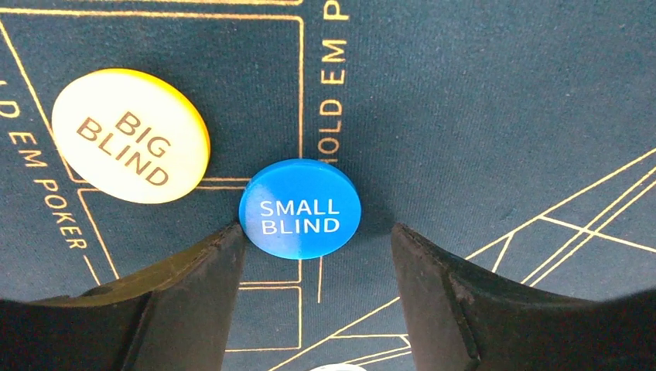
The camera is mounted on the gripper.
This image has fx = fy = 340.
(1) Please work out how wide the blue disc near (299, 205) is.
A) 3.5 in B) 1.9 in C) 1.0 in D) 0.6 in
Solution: B
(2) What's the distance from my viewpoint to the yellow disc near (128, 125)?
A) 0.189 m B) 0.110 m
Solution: B
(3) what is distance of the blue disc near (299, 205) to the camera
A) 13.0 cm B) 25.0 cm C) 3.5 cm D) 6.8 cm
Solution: A
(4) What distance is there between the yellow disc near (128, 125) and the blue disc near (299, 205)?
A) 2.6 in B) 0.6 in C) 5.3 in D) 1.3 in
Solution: A
